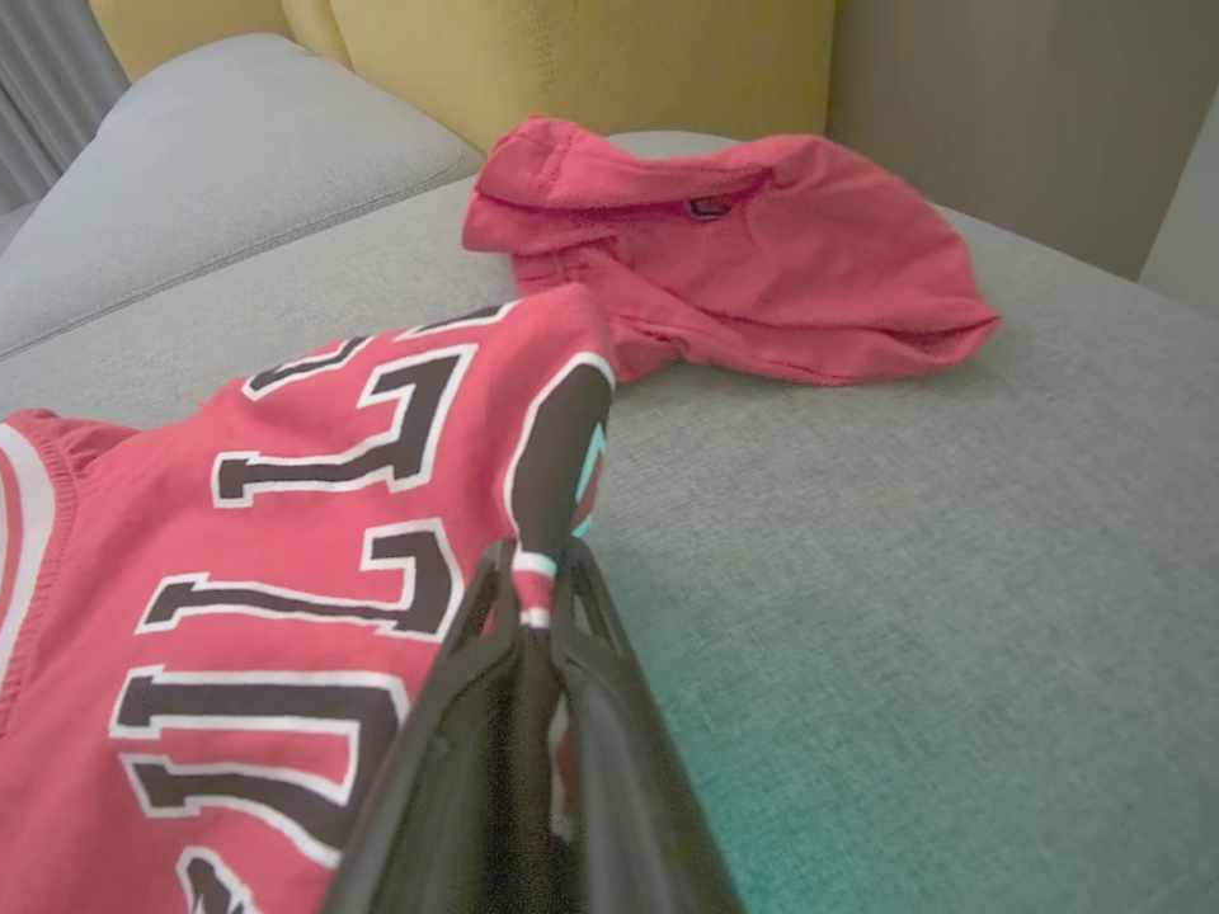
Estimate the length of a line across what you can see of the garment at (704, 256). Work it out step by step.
Physical span: about 15.6 cm
Edge pixels: (464, 239), (973, 275)
Span in the image = sqrt((973 - 464)^2 + (275 - 239)^2) = 510 px
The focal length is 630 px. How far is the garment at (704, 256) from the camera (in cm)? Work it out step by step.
Depth = focal length * physical span / span in the image = 630 * 15.6 / 510 = 19.3 cm
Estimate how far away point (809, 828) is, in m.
0.120
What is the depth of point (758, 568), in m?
0.159
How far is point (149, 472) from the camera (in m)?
0.150
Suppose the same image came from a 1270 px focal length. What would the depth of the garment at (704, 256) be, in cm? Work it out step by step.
Depth = focal length * physical span / span in the image = 1270 * 15.6 / 510 = 38.8 cm
